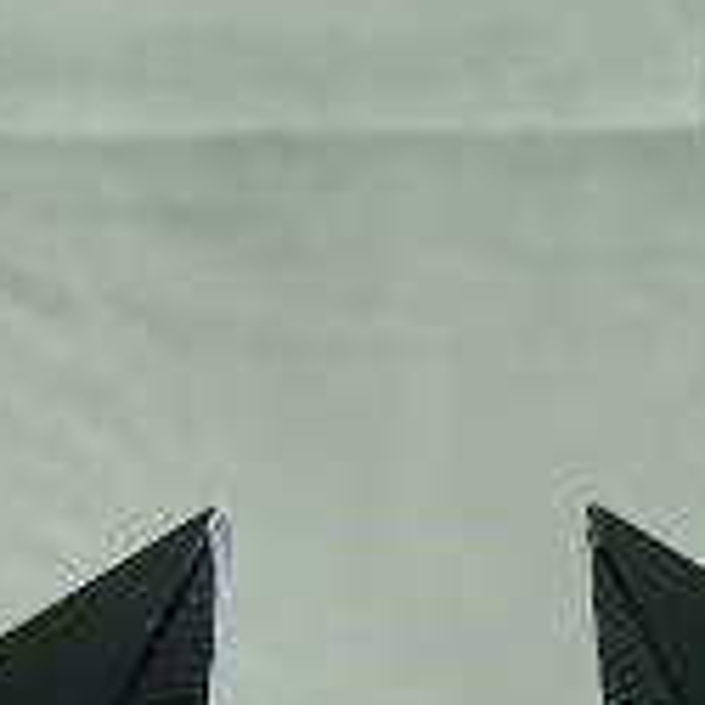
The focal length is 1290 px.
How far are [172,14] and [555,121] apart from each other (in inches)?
3.48

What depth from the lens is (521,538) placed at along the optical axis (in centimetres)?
31.0

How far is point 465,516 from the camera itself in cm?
31.1

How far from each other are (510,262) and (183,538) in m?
0.148

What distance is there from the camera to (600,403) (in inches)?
11.53

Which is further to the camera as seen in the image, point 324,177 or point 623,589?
point 324,177

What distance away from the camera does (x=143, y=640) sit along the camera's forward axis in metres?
0.130

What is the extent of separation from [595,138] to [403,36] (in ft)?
0.151

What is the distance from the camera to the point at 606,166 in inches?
10.82

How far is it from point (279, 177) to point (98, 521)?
4.19 inches

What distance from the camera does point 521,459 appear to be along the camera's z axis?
30.2 centimetres

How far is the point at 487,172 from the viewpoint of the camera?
0.922 ft

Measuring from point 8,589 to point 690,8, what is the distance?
0.229 metres

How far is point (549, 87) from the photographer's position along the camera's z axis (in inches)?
10.72

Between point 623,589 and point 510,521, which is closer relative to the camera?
point 623,589

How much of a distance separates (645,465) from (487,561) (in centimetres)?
4.6

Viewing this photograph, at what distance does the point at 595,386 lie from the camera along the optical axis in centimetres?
29.2

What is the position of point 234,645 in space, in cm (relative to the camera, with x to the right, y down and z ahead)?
(-3.1, 7.8, 34.3)

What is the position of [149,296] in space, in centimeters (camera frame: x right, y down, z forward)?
(-4.9, -1.4, 31.1)

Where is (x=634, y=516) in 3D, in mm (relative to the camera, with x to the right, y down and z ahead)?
(65, 38, 301)
